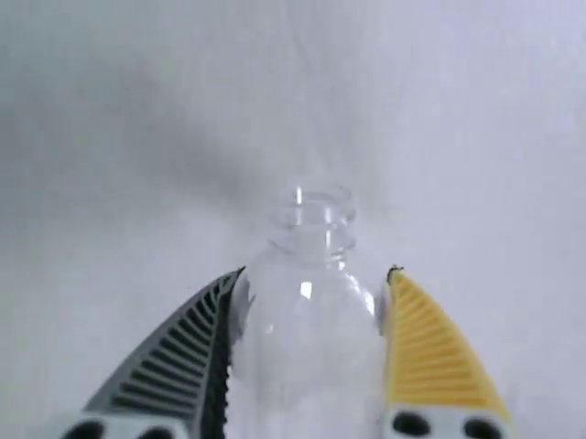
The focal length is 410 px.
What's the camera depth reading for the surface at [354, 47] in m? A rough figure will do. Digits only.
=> 0.16
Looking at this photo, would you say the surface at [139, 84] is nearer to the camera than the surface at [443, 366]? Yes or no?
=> no
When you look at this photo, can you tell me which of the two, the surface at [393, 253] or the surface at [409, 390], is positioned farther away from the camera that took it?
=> surface at [393, 253]
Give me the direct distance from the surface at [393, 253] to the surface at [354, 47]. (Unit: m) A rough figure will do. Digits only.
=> 0.08
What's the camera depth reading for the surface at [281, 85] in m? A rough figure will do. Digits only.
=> 0.15
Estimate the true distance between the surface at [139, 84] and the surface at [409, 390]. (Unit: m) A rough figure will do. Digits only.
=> 0.12
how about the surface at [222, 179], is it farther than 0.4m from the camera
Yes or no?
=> no
